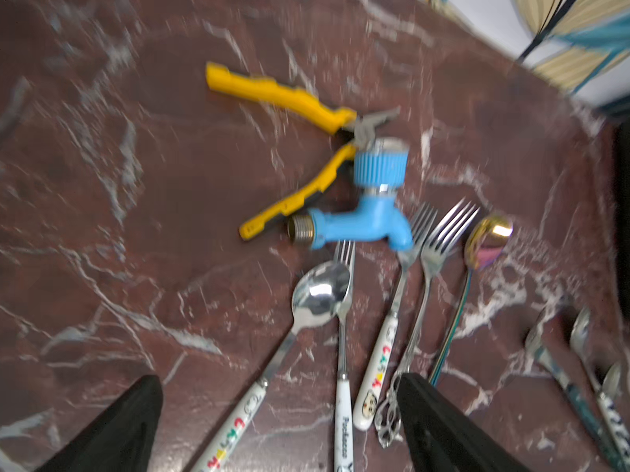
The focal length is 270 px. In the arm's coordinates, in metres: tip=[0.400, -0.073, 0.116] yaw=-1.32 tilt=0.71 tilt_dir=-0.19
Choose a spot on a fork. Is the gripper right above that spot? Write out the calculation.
Fork: pixel (446, 233)
Where the gripper would land: (232, 333)
Gap right in the picture ≈ 0.204 m
Gap up in the picture ≈ 0.076 m
Picture right, in the arm's axes = (cos(yaw), sin(yaw)) = (cos(-1.32), sin(-1.32)) = (0.248, -0.969)
Picture up, in the arm's axes = (-sin(yaw), cos(yaw)) = (0.969, 0.248)
Move = gap right * picture right + gap up * picture up = 0.204 * (0.248, -0.969) + 0.076 * (0.969, 0.248) = (0.124, -0.179) m
Goal = tip + move = (0.400, -0.073) + (0.124, -0.179) = (0.524, -0.252) m
Length of the move = sqrt(0.124^2 + (-0.179)^2) = 0.218 m
Lined up (within 0.02 m)? 0.218 >= 0.02, so no
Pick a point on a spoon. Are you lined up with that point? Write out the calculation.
Spoon: pixel (320, 290)
Where the gripper would land: (232, 333)
Gap right in the picture ≈ 0.063 m
Gap up in the picture ≈ 0.027 m
Picture right, in the arm's axes = (cos(yaw), sin(yaw)) = (cos(-1.32), sin(-1.32)) = (0.248, -0.969)
Picture up, in the arm's axes = (-sin(yaw), cos(yaw)) = (0.969, 0.248)
Move = gap right * picture right + gap up * picture up = 0.063 * (0.248, -0.969) + 0.027 * (0.969, 0.248) = (0.042, -0.054) m
Goal = tip + move = (0.400, -0.073) + (0.042, -0.054) = (0.442, -0.127) m
Length of the move = sqrt(0.042^2 + (-0.054)^2) = 0.068 m
Lined up (within 0.02 m)? 0.068 >= 0.02, so no
